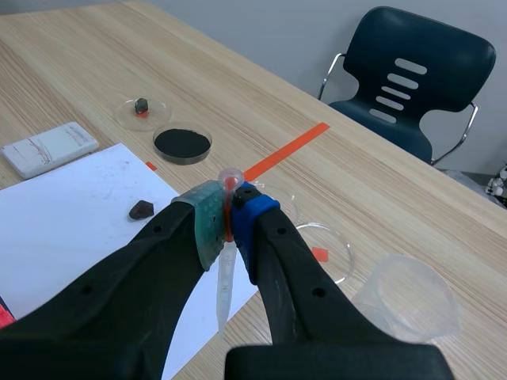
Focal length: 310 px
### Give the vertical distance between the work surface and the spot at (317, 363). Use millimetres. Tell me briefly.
The spot at (317, 363) is 281 millimetres above the work surface.

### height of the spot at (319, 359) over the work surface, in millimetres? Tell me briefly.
The spot at (319, 359) is 281 millimetres above the work surface.

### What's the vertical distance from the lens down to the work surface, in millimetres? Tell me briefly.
The camera is 325 millimetres above the work surface.

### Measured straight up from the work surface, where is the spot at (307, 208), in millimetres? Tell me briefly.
Relative to the work surface, the height of the spot at (307, 208) is 0 millimetres.

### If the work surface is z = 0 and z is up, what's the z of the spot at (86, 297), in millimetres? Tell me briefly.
The spot at (86, 297) is 260 millimetres above the work surface.

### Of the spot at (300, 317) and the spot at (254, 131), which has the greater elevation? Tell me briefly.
The one that's higher is the spot at (300, 317).

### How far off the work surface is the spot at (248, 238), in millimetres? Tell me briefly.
Relative to the work surface, the height of the spot at (248, 238) is 238 millimetres.

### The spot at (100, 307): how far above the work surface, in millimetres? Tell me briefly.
Measured up from the work surface, the spot at (100, 307) is at 262 millimetres.

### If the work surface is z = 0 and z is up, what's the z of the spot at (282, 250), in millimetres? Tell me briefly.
The spot at (282, 250) is 258 millimetres above the work surface.

